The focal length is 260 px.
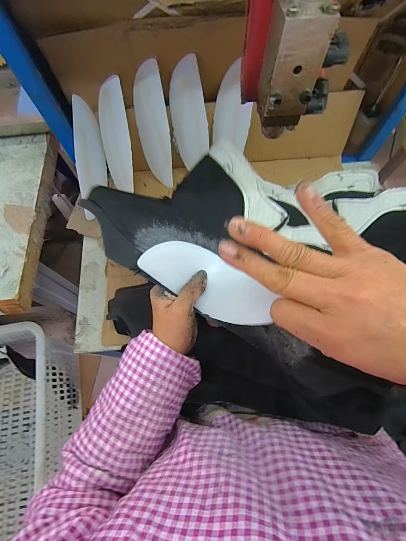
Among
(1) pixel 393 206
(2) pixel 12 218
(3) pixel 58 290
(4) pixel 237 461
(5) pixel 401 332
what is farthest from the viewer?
(3) pixel 58 290

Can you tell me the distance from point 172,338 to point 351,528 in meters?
0.206

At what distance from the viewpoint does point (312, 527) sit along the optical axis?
0.580ft

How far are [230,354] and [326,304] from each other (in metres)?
0.234

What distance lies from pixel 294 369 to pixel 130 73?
1.748 ft

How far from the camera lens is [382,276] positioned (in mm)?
147

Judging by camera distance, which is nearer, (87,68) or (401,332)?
(401,332)

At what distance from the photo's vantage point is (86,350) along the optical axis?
0.468 m

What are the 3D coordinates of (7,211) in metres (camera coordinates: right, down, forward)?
(-0.392, -0.119, 0.519)

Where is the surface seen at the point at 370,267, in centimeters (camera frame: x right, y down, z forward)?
(9.8, -0.2, 15.1)

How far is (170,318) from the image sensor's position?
297mm

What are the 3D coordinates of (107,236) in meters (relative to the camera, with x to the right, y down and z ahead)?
(-0.111, -0.040, 0.299)

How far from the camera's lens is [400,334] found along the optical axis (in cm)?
13.7

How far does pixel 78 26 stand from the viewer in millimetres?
385

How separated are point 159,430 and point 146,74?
21.57 inches

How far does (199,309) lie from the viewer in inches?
12.46

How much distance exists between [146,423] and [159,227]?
0.226m

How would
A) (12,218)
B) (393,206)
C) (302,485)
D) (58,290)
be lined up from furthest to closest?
(58,290) → (12,218) → (393,206) → (302,485)

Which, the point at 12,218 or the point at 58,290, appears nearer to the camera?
the point at 12,218

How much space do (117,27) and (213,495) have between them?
594mm

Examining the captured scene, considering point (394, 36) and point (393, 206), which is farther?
point (394, 36)

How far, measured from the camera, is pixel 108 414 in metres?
0.286

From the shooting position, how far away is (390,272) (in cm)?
15.0
